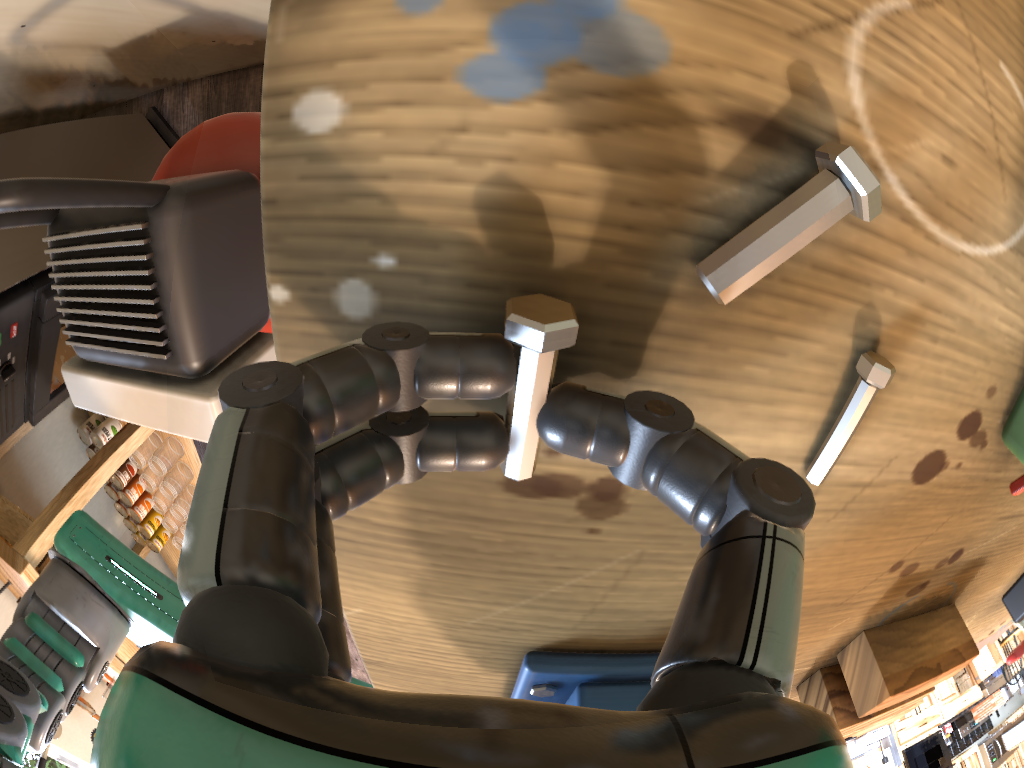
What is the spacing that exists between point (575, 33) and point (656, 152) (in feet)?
0.113

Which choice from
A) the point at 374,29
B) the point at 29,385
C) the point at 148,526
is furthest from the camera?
the point at 148,526

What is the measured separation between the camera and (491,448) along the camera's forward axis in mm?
111

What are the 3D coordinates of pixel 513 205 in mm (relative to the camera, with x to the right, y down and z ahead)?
(0, -43, 99)

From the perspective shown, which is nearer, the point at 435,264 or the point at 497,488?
the point at 435,264

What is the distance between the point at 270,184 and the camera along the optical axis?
97 mm

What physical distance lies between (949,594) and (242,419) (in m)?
0.459

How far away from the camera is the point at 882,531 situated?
0.154 metres

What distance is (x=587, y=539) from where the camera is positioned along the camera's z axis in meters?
0.156

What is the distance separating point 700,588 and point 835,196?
0.089 metres

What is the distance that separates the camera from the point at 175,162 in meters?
0.418

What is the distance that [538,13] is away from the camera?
7.5 cm

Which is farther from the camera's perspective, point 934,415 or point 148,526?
point 148,526

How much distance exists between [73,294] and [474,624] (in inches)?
20.43

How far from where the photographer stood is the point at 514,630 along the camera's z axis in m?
0.194

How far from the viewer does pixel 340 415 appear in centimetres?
8.2

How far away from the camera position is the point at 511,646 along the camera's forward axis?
204 millimetres

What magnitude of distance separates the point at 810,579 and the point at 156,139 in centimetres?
143.9

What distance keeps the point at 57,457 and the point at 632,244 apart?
5.971ft

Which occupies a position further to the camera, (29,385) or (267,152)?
(29,385)

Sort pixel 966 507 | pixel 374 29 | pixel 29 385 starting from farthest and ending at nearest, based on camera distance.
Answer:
pixel 29 385, pixel 966 507, pixel 374 29

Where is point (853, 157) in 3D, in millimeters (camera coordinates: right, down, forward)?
(77, -51, 69)

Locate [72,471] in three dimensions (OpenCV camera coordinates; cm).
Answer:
(-157.9, 31.4, 98.9)
